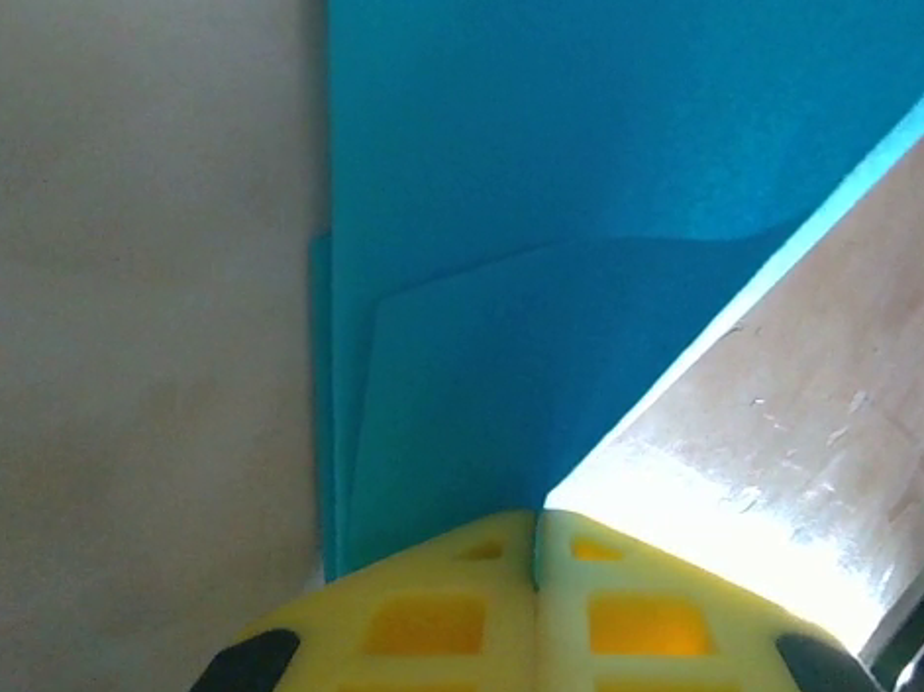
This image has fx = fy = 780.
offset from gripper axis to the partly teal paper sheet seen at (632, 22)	0.01 m to the right / 0.06 m up
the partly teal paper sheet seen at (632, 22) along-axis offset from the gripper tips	0.01 m
